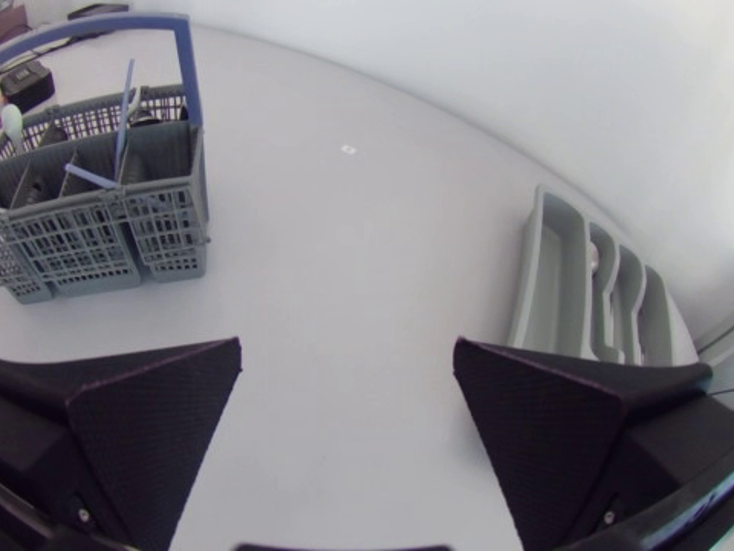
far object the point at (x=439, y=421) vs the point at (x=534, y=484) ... The point at (x=439, y=421).
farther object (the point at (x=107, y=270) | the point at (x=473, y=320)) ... The point at (x=473, y=320).
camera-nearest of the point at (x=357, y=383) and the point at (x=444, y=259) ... The point at (x=357, y=383).
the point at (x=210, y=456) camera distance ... 0.21m.
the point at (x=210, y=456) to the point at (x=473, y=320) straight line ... 0.27m.
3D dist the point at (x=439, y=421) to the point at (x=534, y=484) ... 0.23m.
